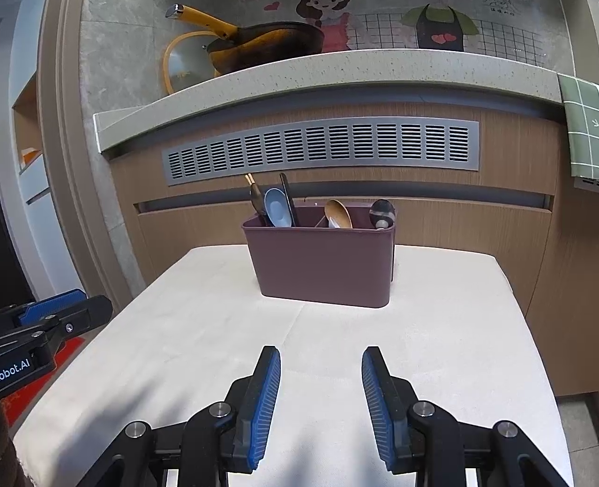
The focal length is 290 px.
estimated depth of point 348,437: 18.8 cm
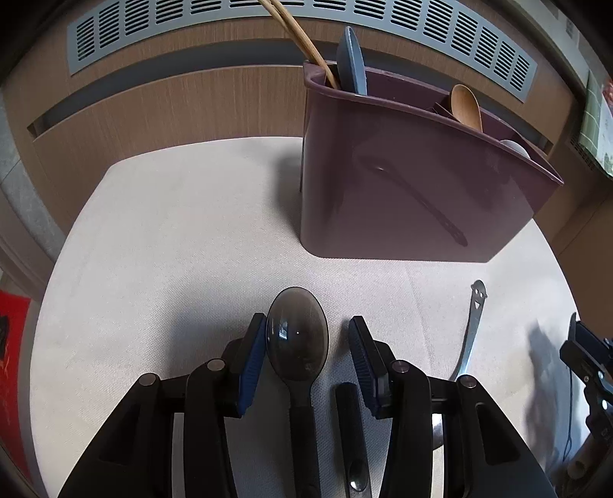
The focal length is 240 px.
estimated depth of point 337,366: 11.2 cm
